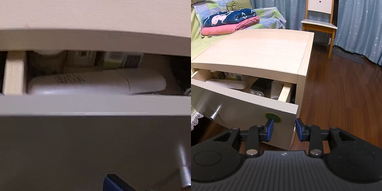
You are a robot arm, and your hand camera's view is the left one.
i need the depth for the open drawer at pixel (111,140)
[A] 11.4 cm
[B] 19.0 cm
B
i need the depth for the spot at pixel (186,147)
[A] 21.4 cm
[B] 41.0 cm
A
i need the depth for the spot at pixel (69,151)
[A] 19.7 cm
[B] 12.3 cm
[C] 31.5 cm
A
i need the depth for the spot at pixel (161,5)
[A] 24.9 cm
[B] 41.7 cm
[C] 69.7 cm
A
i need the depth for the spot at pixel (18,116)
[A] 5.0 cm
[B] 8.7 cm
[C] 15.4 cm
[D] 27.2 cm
C
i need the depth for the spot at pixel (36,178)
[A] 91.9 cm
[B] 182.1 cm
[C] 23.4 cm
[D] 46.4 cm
C
